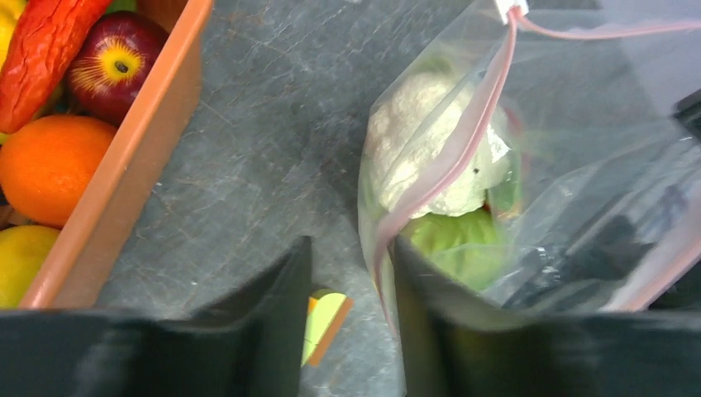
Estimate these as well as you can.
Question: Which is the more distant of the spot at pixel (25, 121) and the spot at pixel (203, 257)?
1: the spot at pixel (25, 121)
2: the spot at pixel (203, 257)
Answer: 2

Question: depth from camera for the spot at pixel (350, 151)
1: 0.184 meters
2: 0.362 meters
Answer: 2

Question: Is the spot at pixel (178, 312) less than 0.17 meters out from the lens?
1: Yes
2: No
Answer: 2

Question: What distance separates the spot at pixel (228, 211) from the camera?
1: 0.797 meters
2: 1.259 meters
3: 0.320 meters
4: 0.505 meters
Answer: 3

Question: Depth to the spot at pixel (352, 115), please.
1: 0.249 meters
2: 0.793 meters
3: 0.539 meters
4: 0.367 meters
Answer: 4

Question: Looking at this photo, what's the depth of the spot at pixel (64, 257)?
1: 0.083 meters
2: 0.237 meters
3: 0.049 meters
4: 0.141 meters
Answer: 4

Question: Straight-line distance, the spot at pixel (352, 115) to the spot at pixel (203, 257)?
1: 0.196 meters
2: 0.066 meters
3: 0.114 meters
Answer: 1

